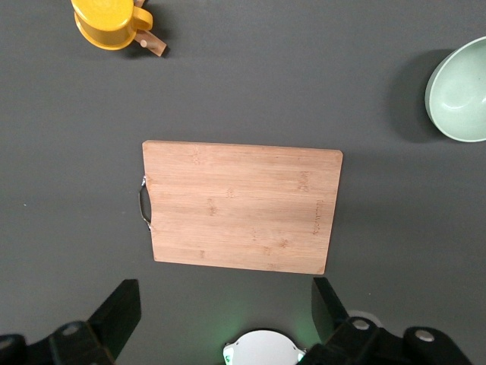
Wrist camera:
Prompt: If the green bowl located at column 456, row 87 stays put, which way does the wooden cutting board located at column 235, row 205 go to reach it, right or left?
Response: right

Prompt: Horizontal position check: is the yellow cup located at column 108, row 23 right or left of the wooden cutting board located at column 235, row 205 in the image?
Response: left

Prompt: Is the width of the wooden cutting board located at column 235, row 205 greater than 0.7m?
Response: no

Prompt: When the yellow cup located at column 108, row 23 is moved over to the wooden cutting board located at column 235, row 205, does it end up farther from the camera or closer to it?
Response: farther

